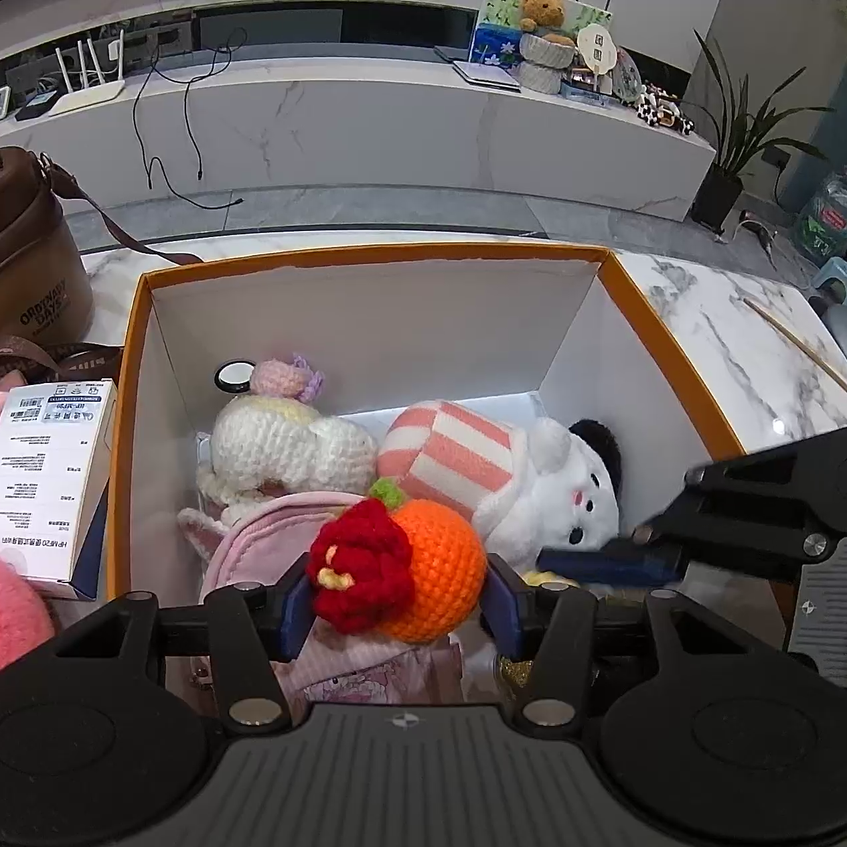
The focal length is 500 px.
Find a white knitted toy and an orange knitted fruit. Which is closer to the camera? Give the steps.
White knitted toy: at (272, 448), depth: about 18.0 cm
Orange knitted fruit: at (447, 551), depth: about 13.2 cm
Depths: 13.2 < 18.0
Closer: orange knitted fruit
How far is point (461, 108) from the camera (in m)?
1.016
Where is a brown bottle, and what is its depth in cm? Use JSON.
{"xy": [1, 261], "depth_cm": 20.1}
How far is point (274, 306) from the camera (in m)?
0.202
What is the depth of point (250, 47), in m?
0.982
